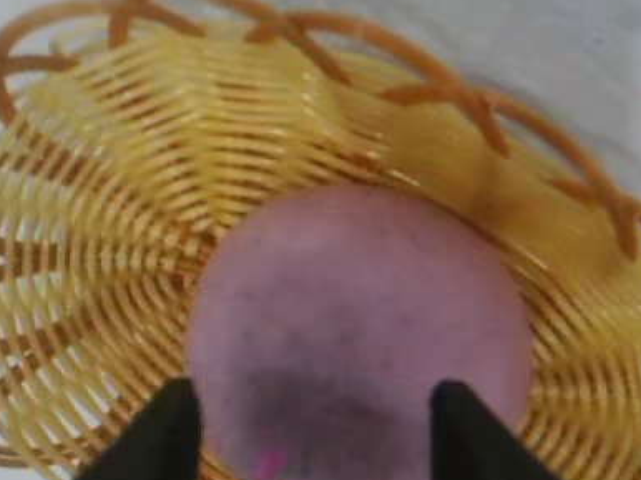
Q1. What distance separates the spot at (x=386, y=175) from the camera?
A1. 16.0 cm

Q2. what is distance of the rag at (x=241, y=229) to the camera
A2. Not in frame

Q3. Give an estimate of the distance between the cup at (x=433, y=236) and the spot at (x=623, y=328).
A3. Can't see any cup

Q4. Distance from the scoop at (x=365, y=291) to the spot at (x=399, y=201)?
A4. No scoop in view

